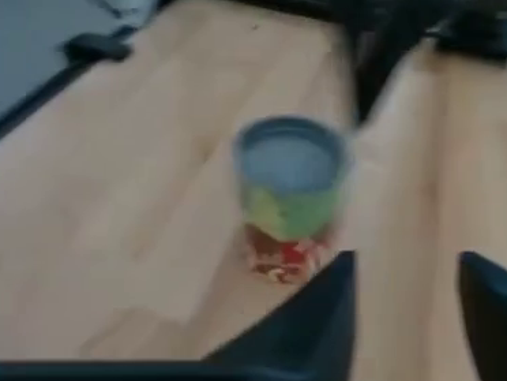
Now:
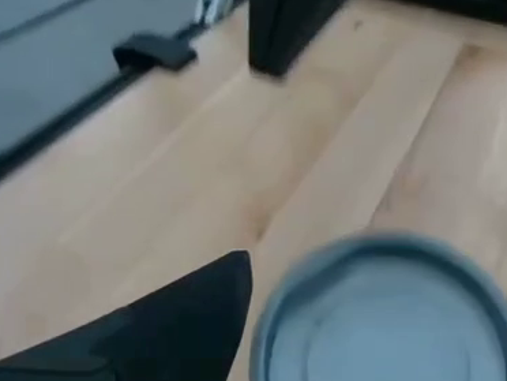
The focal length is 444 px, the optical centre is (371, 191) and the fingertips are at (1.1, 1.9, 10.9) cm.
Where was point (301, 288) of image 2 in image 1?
[250, 134]
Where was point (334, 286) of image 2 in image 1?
[266, 139]
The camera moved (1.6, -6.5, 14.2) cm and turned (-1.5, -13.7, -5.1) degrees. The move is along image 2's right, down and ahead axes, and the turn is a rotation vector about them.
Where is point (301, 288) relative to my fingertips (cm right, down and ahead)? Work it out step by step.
Match in image 1: (250, 134)
Lens distortion: small
Corrected for the turn = (250, 134) rotated by (1.5, 13.7, 5.1) degrees = (364, 119)
Shift in y = 119 − 288 = -169 px
Pixels from centre = 119 − 191 = -72 px
Depth = (focal length × move down − pixels from centre × move ahead) ÷ shift = (444 × (-6.5) − (-72) × 14.2) ÷ (-169) = (-2886 − (-1022.4)) ÷ (-169) = -1863.6 ÷ (-169) = 11.0 cm
Right of the camera = (x − centre x) × depth ÷ focal length = (301 − 371) × 11.0 ÷ 444 = -1.7 cm
Down from the camera = (y − centre y) × depth ÷ focal length = (288 − 191) × 11.0 ÷ 444 = 2.4 cm
Offset = (right, down, depth) − fingertips = (-1.7, 2.4, 11.0) − (1.1, 1.9, 10.9) = (-2.8, 0.5, 0.1) cm
Between the fingers? maybe
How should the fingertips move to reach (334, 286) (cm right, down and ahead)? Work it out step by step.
Match in image 1: (266, 139)
Lens distortion: small
Corrected for the turn = (266, 139) rotated by (1.5, 13.7, 5.1) degrees = (379, 124)
Shift in y = 124 − 286 = -162 px
Pixels from centre = 124 − 191 = -67 px
Depth = (focal length × move down − pixels from centre × move ahead) ÷ shift = (444 × (-6.5) − (-67) × 14.2) ÷ (-162) = (-2886 − (-951.4)) ÷ (-162) = -1934.6 ÷ (-162) = 11.9 cm
Right of the camera = (x − centre x) × depth ÷ focal length = (334 − 371) × 11.9 ÷ 444 = -1.0 cm
Down from the camera = (y − centre y) × depth ÷ focal length = (286 − 191) × 11.9 ÷ 444 = 2.5 cm
Offset = (right, down, depth) − fingertips = (-1.0, 2.5, 11.9) − (1.1, 1.9, 10.9) = (-2.1, 0.6, 1.0) cm
Between the fingers? maybe
